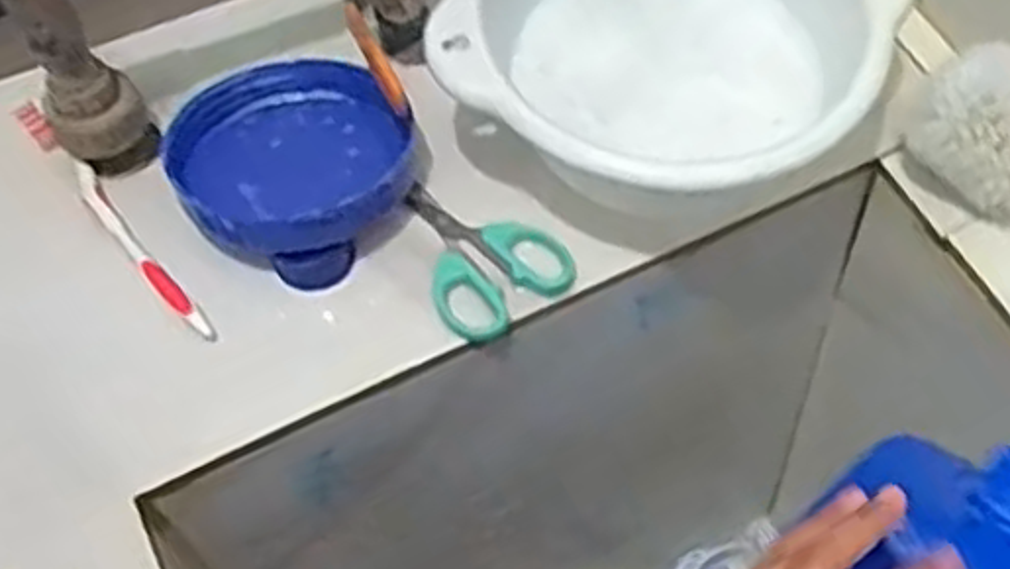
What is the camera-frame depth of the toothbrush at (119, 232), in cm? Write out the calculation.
Edge pixels: (22, 104), (211, 341)
Physical span across the line of sight ≈ 15.3 cm
Span in the image = √((211 − 22)² + (341 − 104)²) = 303 px
Focal length ≈ 1130 px
Distance from the camera = focal length × physical span / span in the image = 1130 × 15.3 / 303 = 57.1 cm
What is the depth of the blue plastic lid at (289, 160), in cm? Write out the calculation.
Edge pixels: (160, 163), (418, 163)
Physical span across the line of sight ≈ 13.0 cm
Span in the image = 418 − 160 = 258 px
Distance from the camera = focal length × physical span / span in the image = 1130 × 13.0 / 258 = 56.9 cm
